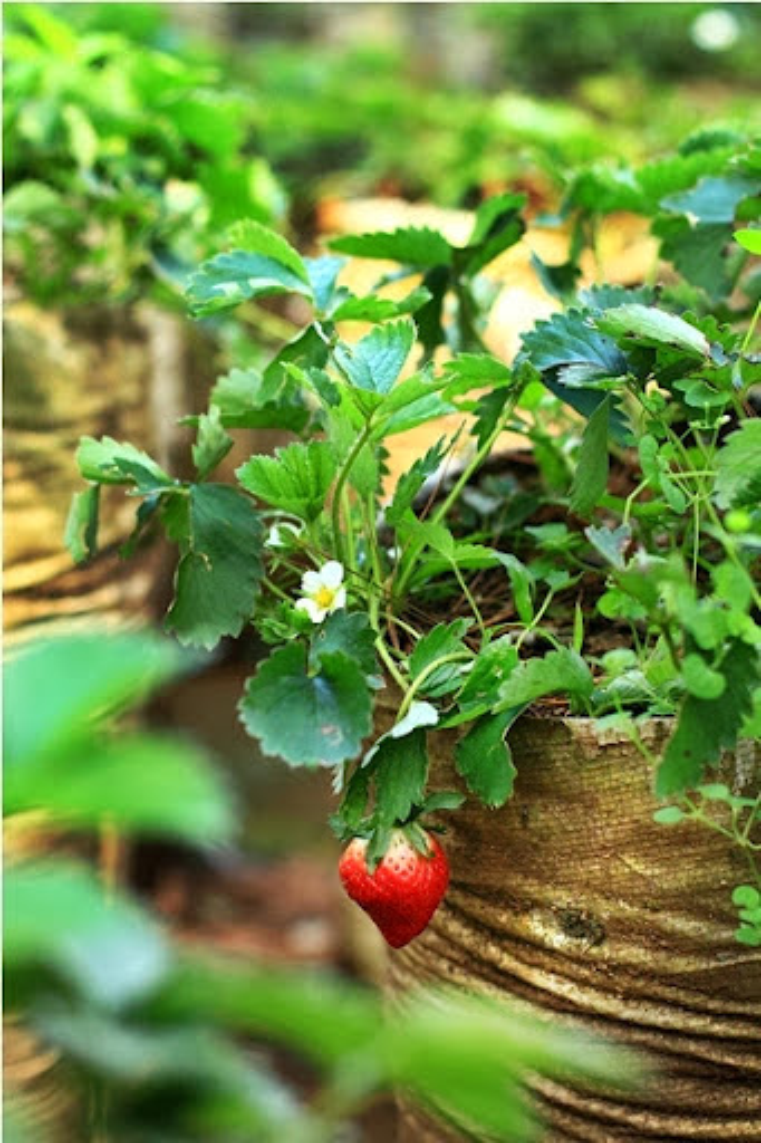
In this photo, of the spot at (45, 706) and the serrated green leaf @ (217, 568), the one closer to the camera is the spot at (45, 706).
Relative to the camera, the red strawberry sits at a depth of 24.9 in.
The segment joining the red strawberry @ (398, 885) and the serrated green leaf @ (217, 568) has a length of 4.5 in.
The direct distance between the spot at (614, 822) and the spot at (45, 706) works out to 12.8 in.
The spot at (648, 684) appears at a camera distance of 25.2 in.
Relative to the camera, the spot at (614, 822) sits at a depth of 25.9 in.
